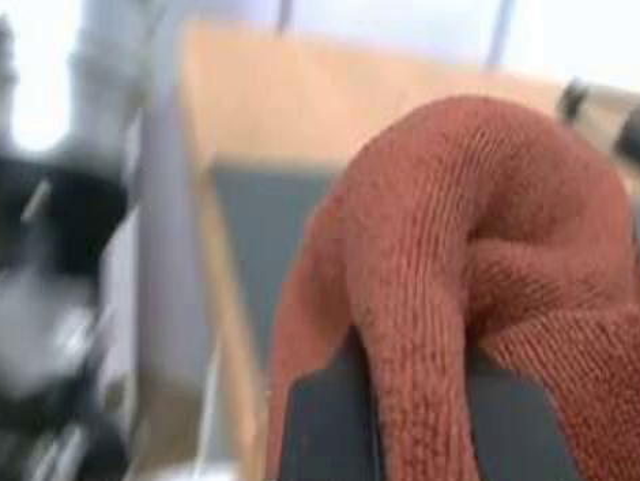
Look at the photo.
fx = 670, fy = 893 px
proximity winner the spot at x=87, y=477 vs the cloth at x=499, y=296 = the cloth at x=499, y=296
the spot at x=417, y=38 camera distance = 51.7 inches
distance between the cloth at x=499, y=296 and the spot at x=417, y=38 = 48.4 inches
the spot at x=387, y=23 distance from viewpoint = 50.7 inches
depth margin the spot at x=319, y=7 over the spot at x=392, y=480 = 45.1 inches
depth reading for the spot at x=6, y=382 = 9.1 inches
estimated 3D distance, the spot at x=392, y=480 to the spot at x=94, y=165 = 7.7 inches
camera range to the spot at x=94, y=165 = 10.2 inches
